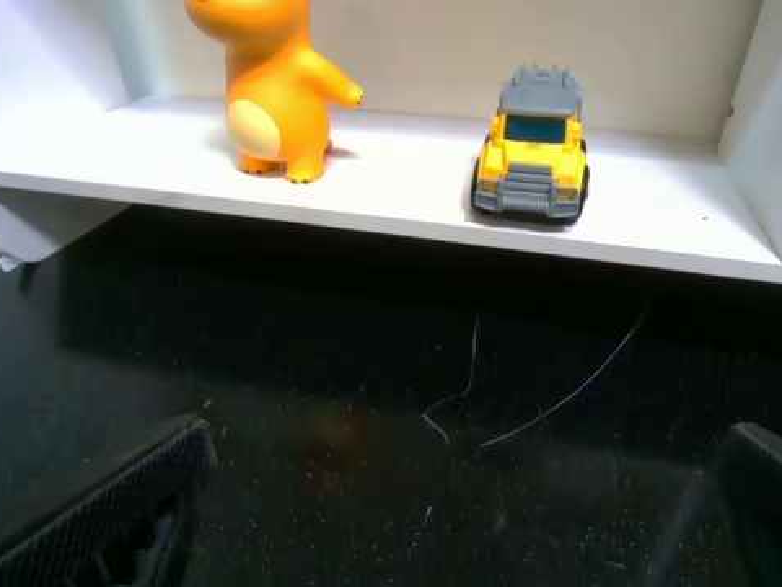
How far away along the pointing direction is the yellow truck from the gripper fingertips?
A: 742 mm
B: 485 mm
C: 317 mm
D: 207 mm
D
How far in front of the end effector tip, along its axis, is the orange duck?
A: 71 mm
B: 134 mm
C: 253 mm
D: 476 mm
C
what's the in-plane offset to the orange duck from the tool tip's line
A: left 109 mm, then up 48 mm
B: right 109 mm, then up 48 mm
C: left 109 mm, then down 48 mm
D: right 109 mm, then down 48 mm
A
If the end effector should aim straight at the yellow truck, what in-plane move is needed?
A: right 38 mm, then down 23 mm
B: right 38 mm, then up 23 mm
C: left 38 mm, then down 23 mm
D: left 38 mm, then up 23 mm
B
